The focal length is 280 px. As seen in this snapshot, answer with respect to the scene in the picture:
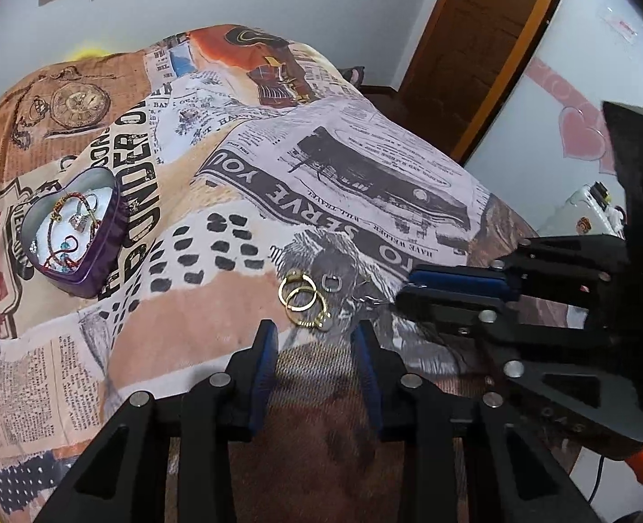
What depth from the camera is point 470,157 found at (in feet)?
3.456

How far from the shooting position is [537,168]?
2.533 ft

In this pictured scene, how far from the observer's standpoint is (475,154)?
1.029 m

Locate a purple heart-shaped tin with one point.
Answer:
(77, 235)

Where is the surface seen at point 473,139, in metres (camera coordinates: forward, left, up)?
(0.972, -0.661, 0.524)

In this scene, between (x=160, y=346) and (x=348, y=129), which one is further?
(x=348, y=129)

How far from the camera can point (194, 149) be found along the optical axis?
0.212 meters

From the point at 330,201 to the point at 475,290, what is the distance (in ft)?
0.380

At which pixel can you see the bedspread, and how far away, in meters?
[361, 159], 0.252 meters

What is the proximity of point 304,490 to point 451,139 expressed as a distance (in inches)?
78.83

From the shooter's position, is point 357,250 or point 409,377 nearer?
point 409,377

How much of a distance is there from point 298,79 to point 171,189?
0.385 metres

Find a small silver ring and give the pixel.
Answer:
(332,283)

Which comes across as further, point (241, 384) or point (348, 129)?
point (348, 129)

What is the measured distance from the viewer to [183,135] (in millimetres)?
232

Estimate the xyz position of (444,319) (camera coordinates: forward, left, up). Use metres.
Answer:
(0.109, -0.053, -0.025)

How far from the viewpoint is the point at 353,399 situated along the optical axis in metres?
0.105

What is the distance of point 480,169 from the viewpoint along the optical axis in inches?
40.40

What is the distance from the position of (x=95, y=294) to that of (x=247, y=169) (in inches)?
5.71

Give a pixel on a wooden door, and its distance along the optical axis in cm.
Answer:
(472, 46), 113.4 cm

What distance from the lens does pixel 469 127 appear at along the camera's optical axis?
37.98 inches
